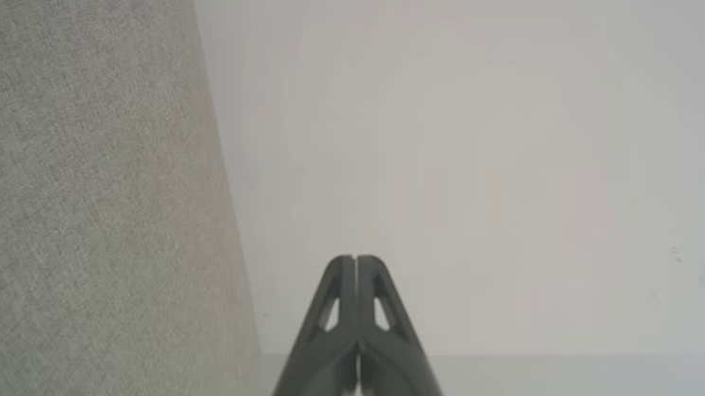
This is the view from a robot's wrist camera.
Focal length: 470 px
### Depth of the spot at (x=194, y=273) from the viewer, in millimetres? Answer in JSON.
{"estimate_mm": 334}

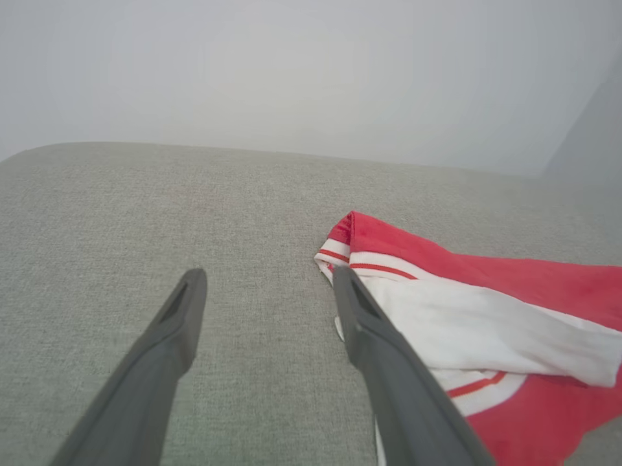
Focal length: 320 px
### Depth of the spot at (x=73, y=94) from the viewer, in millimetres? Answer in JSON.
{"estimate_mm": 490}

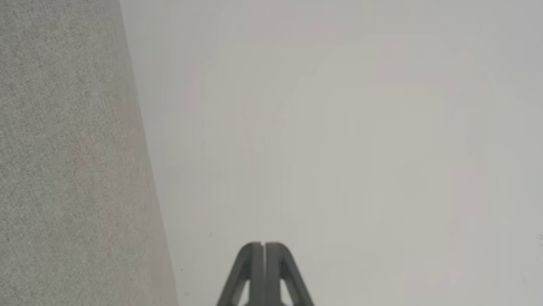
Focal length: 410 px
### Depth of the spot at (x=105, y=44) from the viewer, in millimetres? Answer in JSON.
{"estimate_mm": 319}

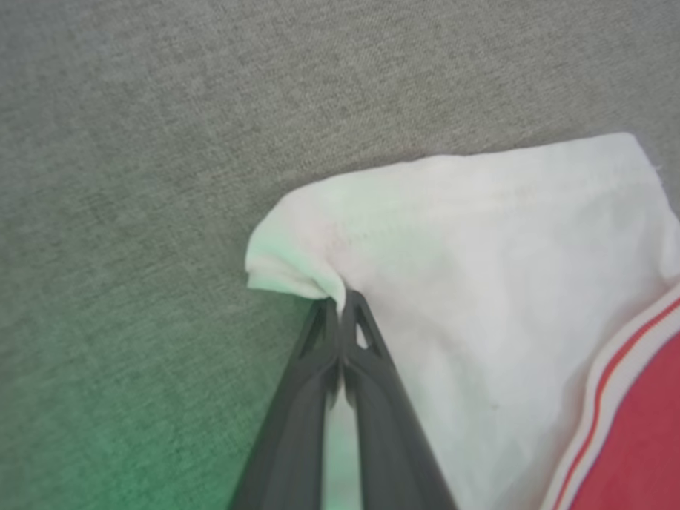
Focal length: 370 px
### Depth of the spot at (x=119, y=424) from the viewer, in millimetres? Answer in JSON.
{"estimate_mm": 93}

